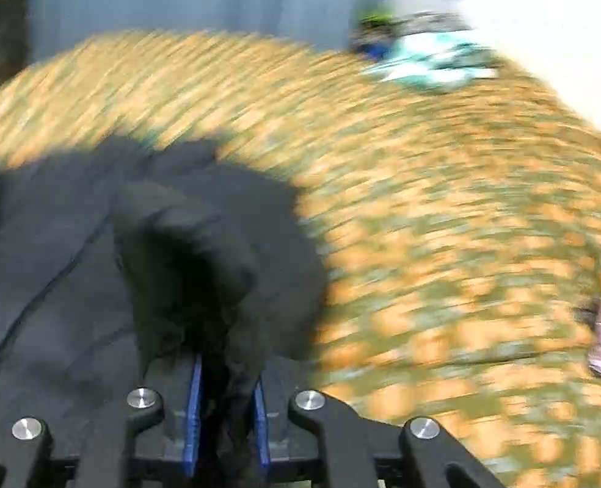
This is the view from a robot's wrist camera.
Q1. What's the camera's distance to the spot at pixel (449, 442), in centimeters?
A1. approx. 7.2 cm

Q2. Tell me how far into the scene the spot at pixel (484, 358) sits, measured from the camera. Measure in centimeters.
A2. approx. 41.5 cm

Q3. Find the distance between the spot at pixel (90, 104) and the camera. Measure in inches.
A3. approx. 32.3 in

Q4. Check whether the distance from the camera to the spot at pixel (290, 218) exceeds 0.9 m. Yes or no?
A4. no

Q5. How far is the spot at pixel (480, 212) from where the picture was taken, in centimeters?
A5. approx. 69.7 cm

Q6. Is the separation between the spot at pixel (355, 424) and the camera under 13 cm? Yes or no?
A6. yes

